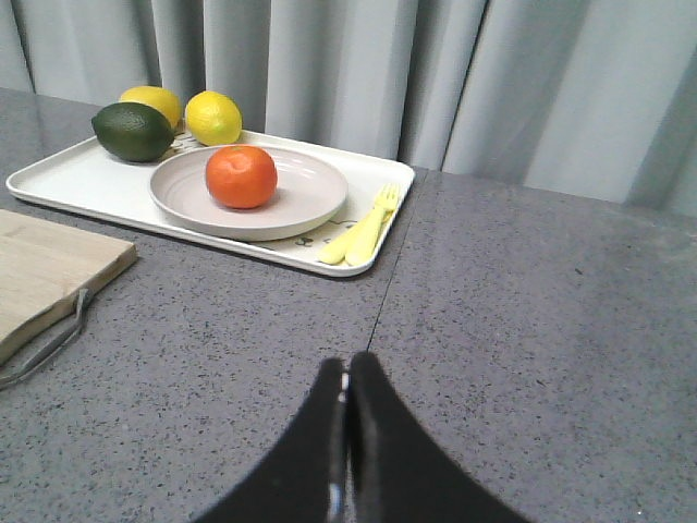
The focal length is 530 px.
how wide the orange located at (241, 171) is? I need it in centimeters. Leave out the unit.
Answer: 6.8
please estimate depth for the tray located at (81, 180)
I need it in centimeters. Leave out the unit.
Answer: 58.3
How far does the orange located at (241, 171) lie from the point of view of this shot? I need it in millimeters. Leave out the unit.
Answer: 507
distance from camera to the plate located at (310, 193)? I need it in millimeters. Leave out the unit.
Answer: 587
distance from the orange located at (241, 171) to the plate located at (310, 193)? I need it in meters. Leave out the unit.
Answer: 0.101
